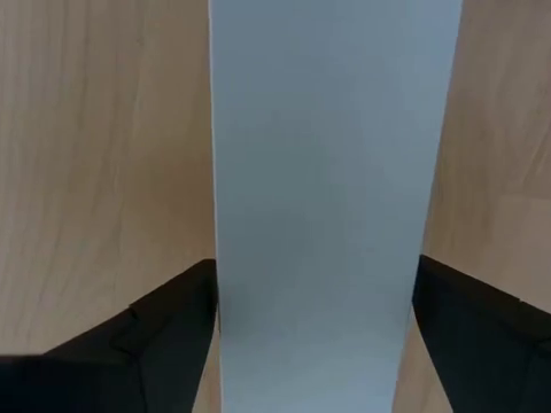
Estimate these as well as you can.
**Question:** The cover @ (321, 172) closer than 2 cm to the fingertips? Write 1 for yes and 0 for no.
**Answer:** 0

